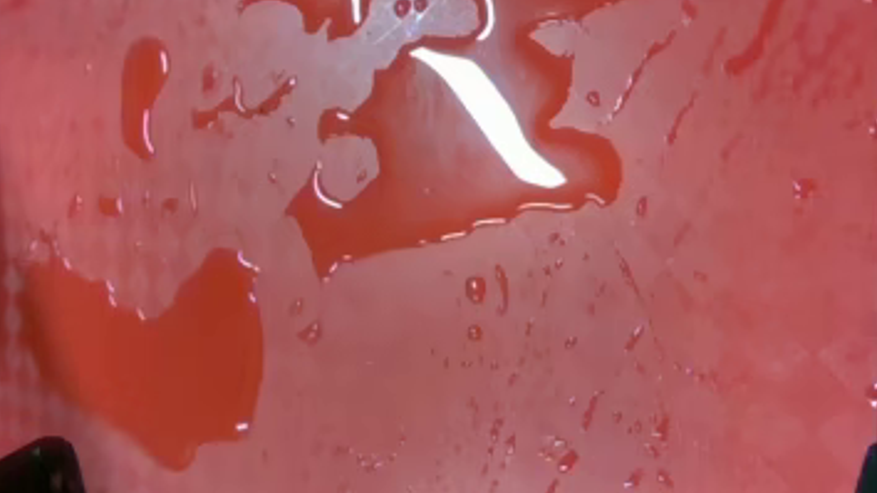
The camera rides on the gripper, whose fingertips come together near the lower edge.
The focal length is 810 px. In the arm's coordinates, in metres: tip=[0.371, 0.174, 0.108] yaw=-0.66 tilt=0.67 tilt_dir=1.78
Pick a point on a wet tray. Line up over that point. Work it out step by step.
Wet tray: at (675, 241)
Where the gripper would land: (718, 327)
Offset right in the picture: about -0.011 m
Offset up in the picture: about 0.021 m
Picture right, in the arm's axes = (cos(yaw), sin(yaw)) = (cos(-0.66), sin(-0.66)) = (0.790, -0.613)
Picture up, in the arm's axes = (-sin(yaw), cos(yaw)) = (0.613, 0.790)
Move = offset right * picture right + offset up * picture up = -0.011 * (0.790, -0.613) + 0.021 * (0.613, 0.790) = (0.004, 0.023) m
New position = tip + move = (0.371, 0.174) + (0.004, 0.023) = (0.375, 0.197) m
Distance to move = sqrt(0.004^2 + 0.023^2) = 0.023 m
Already lined up (within 0.02 m)? 0.023 >= 0.02, so no
